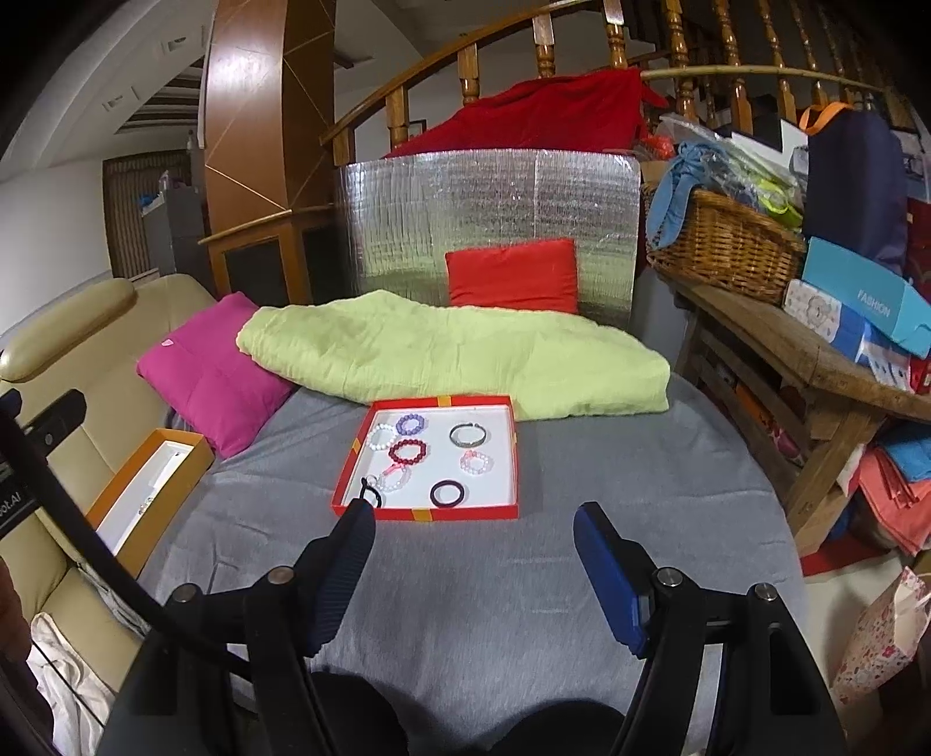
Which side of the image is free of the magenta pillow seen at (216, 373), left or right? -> right
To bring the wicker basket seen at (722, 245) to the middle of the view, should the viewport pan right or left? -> right
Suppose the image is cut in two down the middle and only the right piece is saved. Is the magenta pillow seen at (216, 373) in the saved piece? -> no
